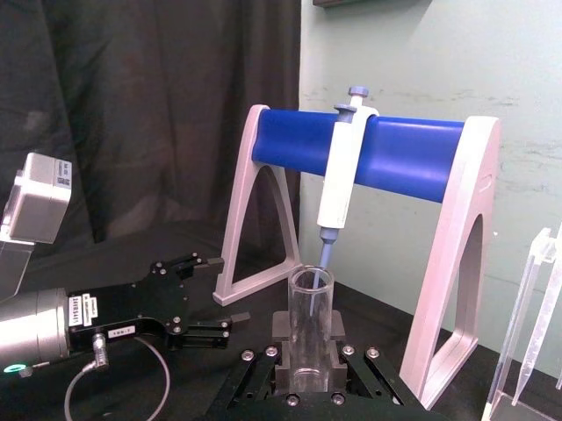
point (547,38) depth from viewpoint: 20.8 inches
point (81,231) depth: 26.4 inches
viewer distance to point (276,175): 19.9 inches
